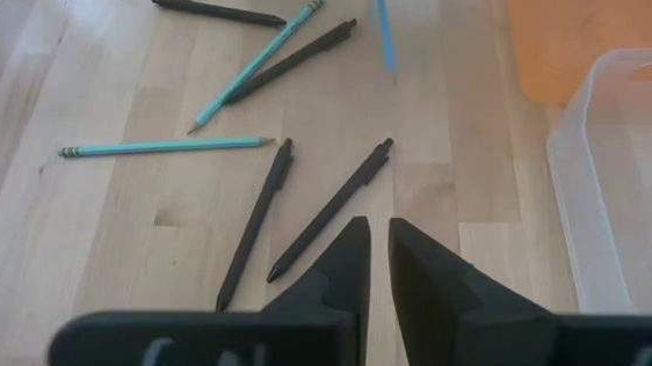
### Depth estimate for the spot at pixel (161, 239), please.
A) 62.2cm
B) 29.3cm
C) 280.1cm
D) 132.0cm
B

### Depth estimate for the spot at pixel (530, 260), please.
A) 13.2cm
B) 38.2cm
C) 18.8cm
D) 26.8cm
D

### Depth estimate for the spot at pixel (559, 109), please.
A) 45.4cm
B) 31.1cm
B

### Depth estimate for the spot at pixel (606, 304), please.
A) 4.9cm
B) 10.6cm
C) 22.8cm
C

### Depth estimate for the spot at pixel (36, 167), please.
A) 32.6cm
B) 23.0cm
A

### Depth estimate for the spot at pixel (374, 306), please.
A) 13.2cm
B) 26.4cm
B

